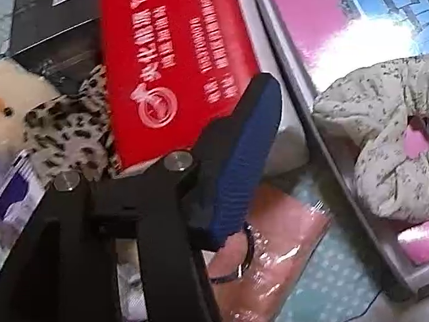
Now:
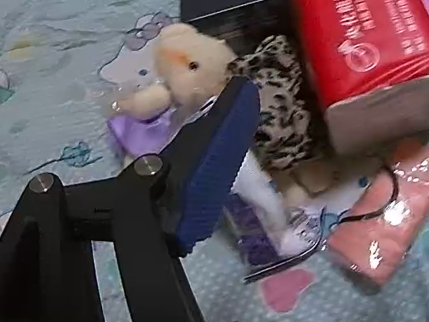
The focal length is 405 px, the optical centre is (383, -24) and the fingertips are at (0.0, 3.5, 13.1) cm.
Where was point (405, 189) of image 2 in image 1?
[261, 250]
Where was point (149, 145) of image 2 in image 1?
out of view
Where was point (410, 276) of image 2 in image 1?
out of view
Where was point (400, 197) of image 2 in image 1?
[255, 260]
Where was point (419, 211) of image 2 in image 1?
[280, 276]
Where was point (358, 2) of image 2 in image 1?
[160, 29]
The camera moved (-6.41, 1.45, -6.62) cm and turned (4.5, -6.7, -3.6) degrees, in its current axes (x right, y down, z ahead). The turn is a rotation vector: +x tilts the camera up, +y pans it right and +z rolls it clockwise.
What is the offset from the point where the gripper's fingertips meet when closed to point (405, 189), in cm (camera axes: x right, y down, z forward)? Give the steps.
Same point in image 1: (261, 250)
Lens distortion: too large to triangulate
Depth: about 22.3 cm
Right of the camera: about 1.3 cm
Down from the camera: about 13.0 cm
Offset = (right, down, depth) - fingertips = (1.3, 13.0, 22.3) - (0.0, 3.5, 13.1) = (1.3, 9.5, 9.2) cm
Between the fingers? no
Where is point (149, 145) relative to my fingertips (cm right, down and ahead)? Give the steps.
Same point in image 1: out of view, so can't triangulate
Depth: about 17.7 cm
Right of the camera: about -12.6 cm
Down from the camera: about 9.1 cm
Offset = (right, down, depth) - fingertips = (-12.6, 9.1, 17.7) - (0.0, 3.5, 13.1) = (-12.6, 5.6, 4.6) cm
Between the fingers? no
